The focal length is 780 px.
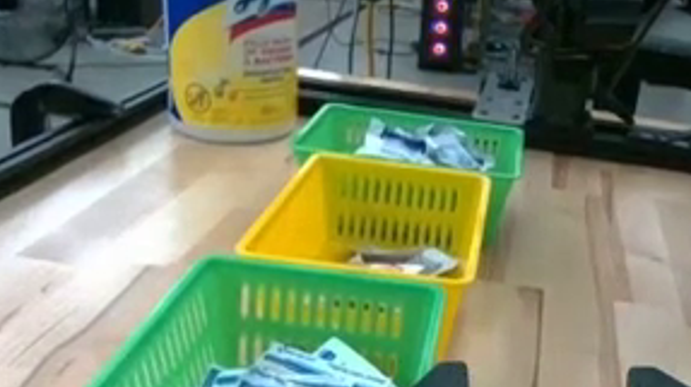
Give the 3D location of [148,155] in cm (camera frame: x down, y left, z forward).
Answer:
(-2.8, 15.0, 64.7)

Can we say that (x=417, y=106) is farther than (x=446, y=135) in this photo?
Yes

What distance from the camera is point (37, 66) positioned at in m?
3.367

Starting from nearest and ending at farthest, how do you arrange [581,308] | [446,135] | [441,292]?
[441,292]
[581,308]
[446,135]

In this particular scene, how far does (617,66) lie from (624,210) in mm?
184

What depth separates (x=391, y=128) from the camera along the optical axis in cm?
59.2

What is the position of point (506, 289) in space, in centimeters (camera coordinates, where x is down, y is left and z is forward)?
(6.1, -10.3, 48.4)

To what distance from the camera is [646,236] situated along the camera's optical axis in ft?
1.840

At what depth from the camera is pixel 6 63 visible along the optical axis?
3340 mm

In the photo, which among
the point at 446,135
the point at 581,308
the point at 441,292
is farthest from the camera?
the point at 446,135

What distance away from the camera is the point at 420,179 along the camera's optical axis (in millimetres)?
506

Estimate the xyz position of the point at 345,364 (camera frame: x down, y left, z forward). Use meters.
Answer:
(0.076, -0.001, 0.346)

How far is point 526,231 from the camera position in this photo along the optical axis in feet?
1.832

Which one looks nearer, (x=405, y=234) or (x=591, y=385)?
(x=591, y=385)

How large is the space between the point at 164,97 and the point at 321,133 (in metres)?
0.226

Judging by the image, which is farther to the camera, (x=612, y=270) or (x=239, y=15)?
(x=239, y=15)

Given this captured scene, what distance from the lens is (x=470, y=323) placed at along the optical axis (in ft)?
1.471

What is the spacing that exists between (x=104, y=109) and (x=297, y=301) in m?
0.376

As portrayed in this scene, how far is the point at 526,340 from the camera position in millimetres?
433

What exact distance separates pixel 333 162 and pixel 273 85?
20.0cm

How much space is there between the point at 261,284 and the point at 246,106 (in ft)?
1.110

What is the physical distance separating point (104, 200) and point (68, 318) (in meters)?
0.150

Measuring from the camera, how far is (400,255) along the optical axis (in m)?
0.496
